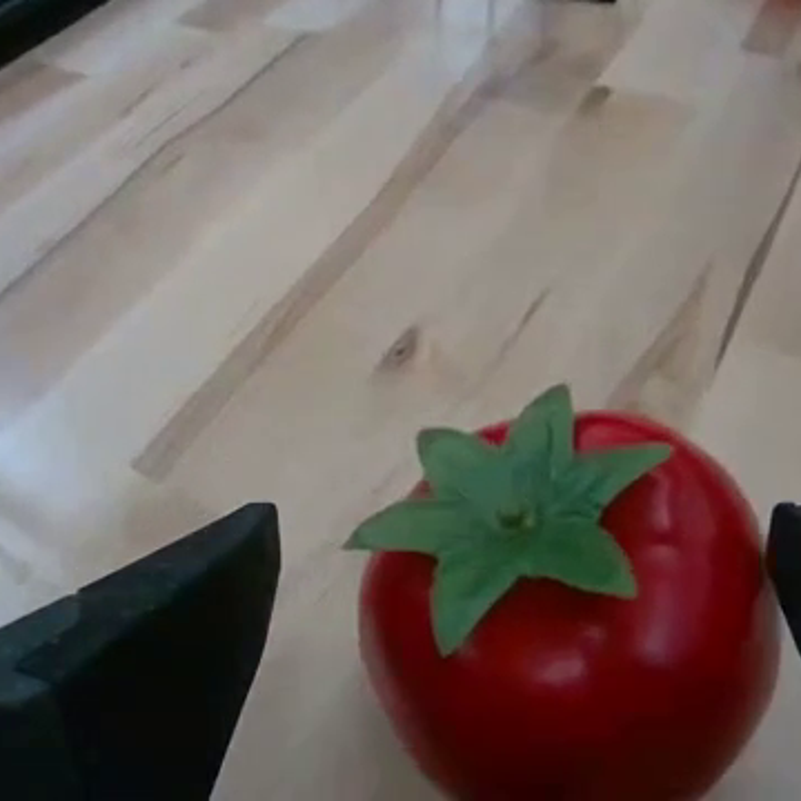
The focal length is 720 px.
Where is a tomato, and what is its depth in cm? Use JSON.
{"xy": [597, 697], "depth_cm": 9.4}
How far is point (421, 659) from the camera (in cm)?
10.1
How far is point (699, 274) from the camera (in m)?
0.220
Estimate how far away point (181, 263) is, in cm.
24.5
